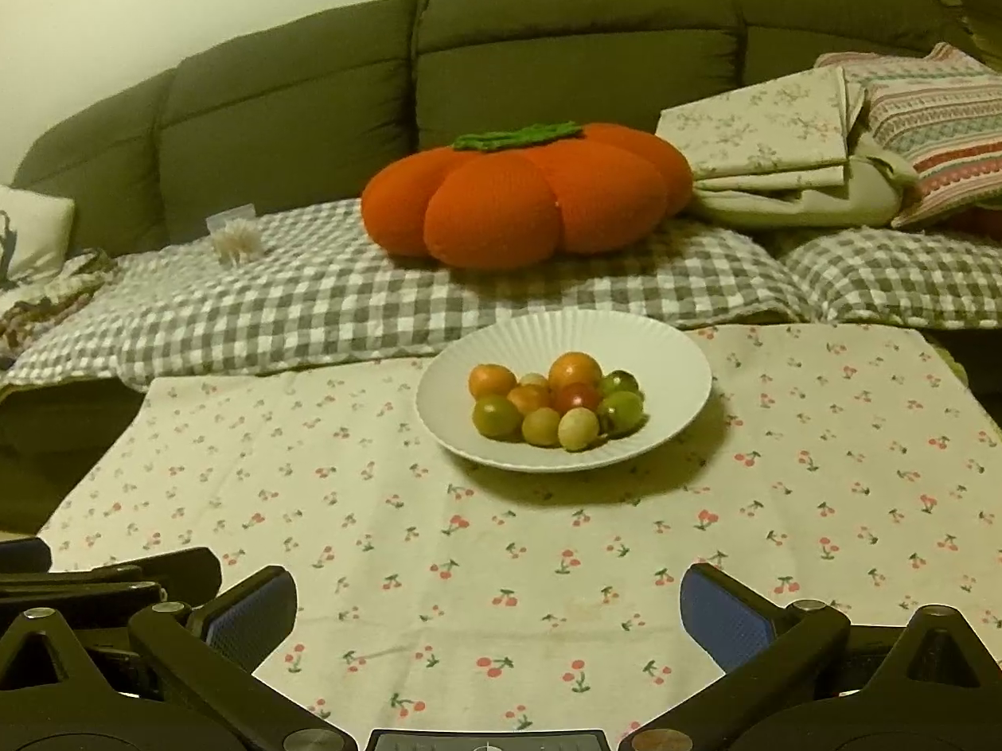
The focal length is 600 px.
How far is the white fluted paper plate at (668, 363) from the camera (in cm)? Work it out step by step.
True size: about 20.6 cm
Opposite edges: (417, 409), (711, 372)
Apparent size = sqrt((711 - 417)^2 + (409 - 372)^2) = 296 px
Depth = focal length * true size / apparent size = 600 * 20.6 / 296 = 41.8 cm
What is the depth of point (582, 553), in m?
0.328
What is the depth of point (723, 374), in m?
0.454
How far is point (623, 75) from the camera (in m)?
0.846
